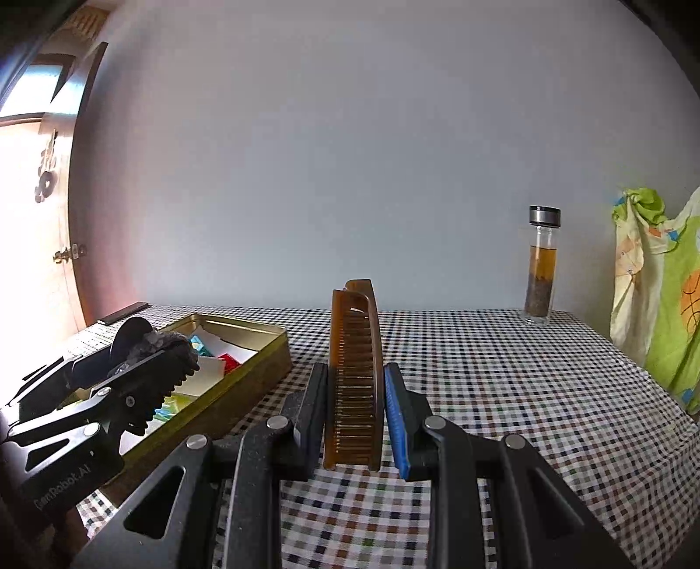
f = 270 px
Looking through the camera, the bottle @ (543, 267) is about 38.4 cm away.
From the viewpoint of this photo, the checked tablecloth @ (503, 372) is 28.7 cm away.
The distance between the lens and pixel (343, 138) is 43.3 cm.
Pixel (165, 137) has a depth from the camera of 47.9 cm.
Between the brown comb @ (355, 377) and pixel (316, 240), the one that comes first in depth is the brown comb @ (355, 377).
Seen from the camera, of pixel (233, 261) and pixel (380, 430) the further one is pixel (233, 261).
The image puts pixel (204, 183) at a depth of 50.3 cm.
The distance between the camera and pixel (445, 514) comes out to 4.2 cm.
